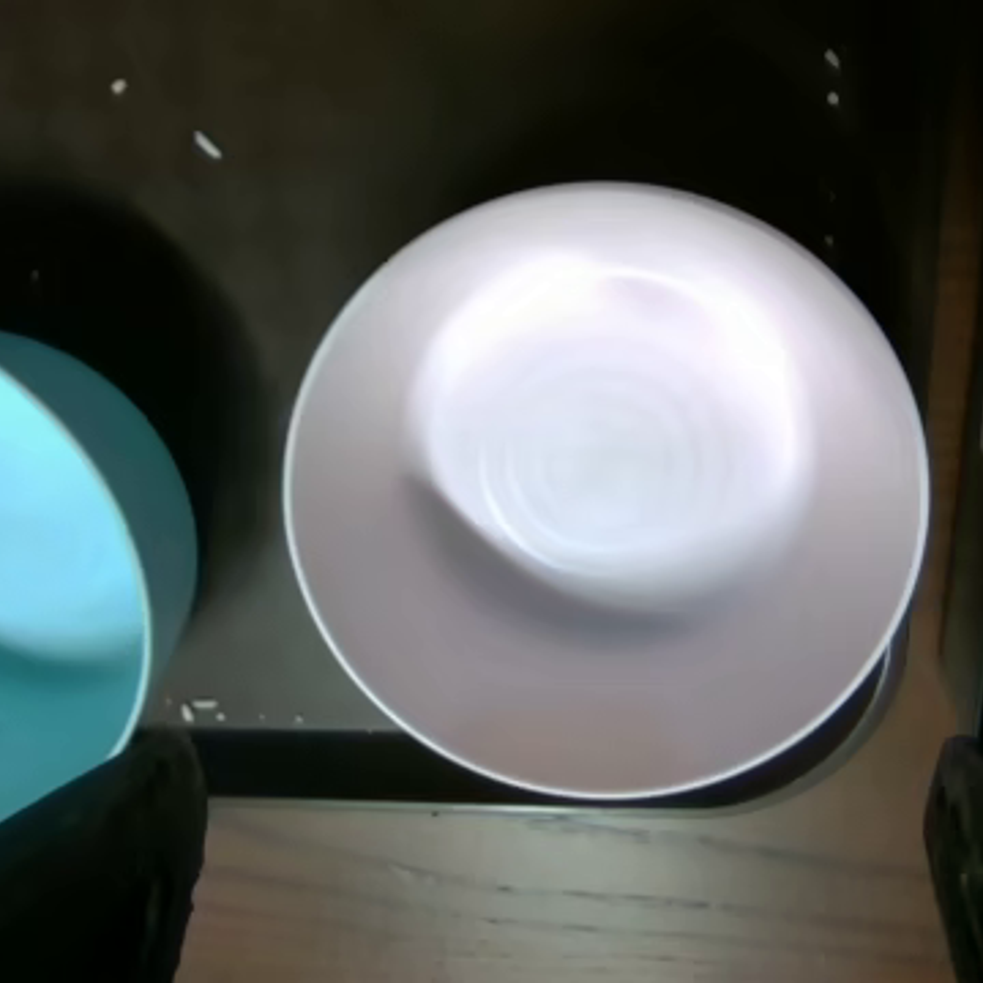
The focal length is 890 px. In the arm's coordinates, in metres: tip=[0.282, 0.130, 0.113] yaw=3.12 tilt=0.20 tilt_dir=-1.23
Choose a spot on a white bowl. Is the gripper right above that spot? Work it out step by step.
White bowl: pixel (607, 454)
Where the gripper would land: (593, 513)
Error right in the image ≈ 0.003 m
Error up in the image ≈ 0.015 m
Image right, in the arm's axes = (cos(yaw), sin(yaw)) = (cos(3.12), sin(3.12)) = (-1.000, 0.022)
Image up, in the arm's axes = (-sin(yaw), cos(yaw)) = (-0.022, -1.000)
Move = error right · image right + error up · image up = 0.003 · (-1.000, 0.022) + 0.015 · (-0.022, -1.000) = (-0.003, -0.015) m
Goal = tip + move = (0.282, 0.130) + (-0.003, -0.015) = (0.279, 0.115) m
Distance to move = √((-0.003)² + (-0.015)²) = 0.015 m
Lined up (within 0.02 m)? 0.015 < 0.02, so yes
